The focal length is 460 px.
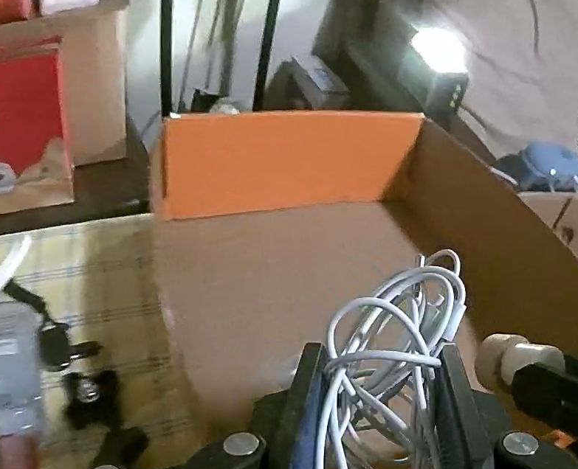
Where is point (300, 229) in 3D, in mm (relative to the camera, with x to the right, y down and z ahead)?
(10, -4, 392)

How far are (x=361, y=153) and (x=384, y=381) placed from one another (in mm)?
311

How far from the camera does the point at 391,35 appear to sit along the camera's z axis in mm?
920

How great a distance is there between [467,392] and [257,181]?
31.3 centimetres

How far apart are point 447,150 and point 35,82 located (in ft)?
1.672

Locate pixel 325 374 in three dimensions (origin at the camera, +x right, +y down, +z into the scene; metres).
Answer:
(0.009, 0.036, 0.112)

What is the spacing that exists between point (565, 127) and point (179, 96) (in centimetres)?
97.8

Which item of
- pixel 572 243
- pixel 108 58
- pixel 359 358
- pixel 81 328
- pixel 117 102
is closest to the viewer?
pixel 359 358

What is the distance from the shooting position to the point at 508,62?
2.835 ft

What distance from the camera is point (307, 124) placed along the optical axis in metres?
0.366

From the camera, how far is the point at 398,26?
0.898 meters

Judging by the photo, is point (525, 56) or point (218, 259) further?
point (525, 56)

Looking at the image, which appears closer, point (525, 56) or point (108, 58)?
point (108, 58)

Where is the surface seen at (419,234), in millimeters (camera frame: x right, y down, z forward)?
(119, 0, 406)

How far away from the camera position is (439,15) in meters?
0.821

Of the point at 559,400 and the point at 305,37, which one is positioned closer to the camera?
the point at 559,400

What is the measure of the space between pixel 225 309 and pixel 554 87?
100.3 centimetres

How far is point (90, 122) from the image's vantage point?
672 mm

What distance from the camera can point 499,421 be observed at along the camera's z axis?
80 millimetres

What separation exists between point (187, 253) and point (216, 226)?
41 mm

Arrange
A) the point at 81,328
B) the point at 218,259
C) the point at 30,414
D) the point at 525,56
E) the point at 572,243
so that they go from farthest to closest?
the point at 525,56, the point at 572,243, the point at 218,259, the point at 81,328, the point at 30,414

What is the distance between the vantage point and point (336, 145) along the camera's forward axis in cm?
38.7

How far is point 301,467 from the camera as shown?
0.256 ft
